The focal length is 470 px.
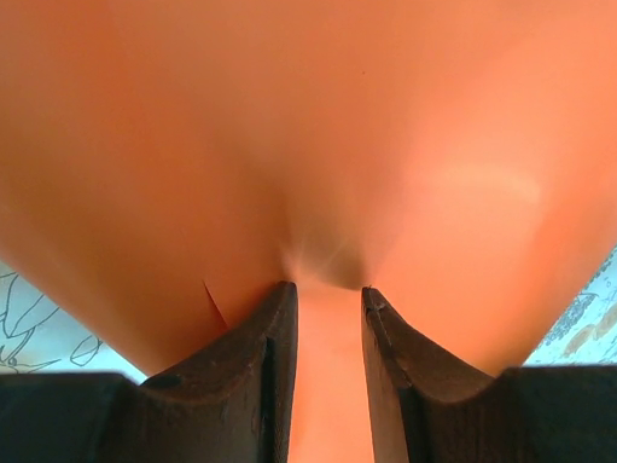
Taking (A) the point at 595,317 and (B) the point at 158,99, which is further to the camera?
(A) the point at 595,317

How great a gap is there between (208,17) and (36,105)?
3.8 centimetres

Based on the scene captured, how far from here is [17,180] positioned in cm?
9.7

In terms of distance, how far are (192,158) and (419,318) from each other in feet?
0.378

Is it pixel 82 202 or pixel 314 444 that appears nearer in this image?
pixel 82 202

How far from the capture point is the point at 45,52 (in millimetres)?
88

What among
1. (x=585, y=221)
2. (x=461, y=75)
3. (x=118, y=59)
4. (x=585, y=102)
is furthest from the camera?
(x=585, y=221)

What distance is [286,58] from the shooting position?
11.2 centimetres

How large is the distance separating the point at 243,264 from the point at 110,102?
0.186 feet

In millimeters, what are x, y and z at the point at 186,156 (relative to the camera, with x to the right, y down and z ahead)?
(-28, -17, 111)

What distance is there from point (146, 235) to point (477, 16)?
0.108 m

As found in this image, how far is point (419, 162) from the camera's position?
148mm

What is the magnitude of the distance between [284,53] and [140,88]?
34 mm

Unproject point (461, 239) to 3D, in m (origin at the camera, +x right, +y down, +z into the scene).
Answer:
(0.058, 0.003, 0.177)

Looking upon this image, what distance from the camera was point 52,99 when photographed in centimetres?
9.2

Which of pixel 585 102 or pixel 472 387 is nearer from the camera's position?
pixel 472 387

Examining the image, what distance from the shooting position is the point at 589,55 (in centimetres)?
16.7

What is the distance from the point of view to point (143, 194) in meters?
0.110

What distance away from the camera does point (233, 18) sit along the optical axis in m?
0.102

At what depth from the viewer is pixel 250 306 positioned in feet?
0.474

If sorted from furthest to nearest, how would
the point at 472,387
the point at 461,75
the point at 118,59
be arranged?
the point at 461,75 > the point at 118,59 > the point at 472,387

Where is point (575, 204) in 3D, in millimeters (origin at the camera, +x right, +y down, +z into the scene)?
(125, -12, 217)

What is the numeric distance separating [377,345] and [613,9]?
0.500 ft
